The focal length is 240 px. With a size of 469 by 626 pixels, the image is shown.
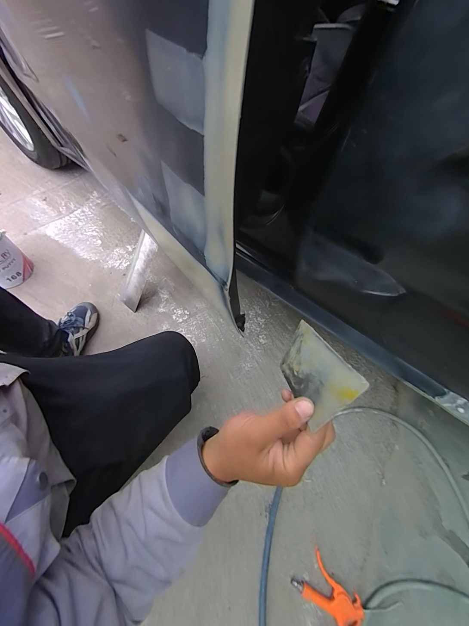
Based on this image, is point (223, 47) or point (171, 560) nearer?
point (223, 47)

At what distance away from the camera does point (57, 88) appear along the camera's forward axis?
119.4cm

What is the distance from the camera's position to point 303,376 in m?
0.27

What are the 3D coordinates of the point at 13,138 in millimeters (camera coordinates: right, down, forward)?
(-1083, -855, 1200)

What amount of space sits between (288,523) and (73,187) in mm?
1592

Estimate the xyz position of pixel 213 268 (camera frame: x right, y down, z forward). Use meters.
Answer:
(-0.030, -0.063, 0.349)

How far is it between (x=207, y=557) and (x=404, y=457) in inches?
23.79

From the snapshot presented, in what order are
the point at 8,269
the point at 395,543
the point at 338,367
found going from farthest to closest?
the point at 8,269
the point at 395,543
the point at 338,367

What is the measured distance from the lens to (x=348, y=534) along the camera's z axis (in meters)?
0.61

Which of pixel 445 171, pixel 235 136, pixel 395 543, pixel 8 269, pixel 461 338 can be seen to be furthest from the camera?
pixel 8 269

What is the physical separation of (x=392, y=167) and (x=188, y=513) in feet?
1.43

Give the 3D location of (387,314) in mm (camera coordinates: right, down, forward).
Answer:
(367, 4, 588)

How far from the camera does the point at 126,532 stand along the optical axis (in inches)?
10.30

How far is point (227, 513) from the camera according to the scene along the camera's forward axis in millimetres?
630

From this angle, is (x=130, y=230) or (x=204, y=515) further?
(x=130, y=230)

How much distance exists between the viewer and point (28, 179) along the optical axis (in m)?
1.21

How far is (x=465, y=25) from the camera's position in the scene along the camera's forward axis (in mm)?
191

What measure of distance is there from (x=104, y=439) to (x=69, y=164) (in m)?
1.38

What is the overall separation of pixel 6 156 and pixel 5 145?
0.10 meters

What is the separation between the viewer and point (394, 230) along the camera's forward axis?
0.33m

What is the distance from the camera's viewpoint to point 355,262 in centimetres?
39.5

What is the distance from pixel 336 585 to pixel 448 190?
82.5 cm

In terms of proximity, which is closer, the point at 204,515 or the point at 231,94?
the point at 231,94
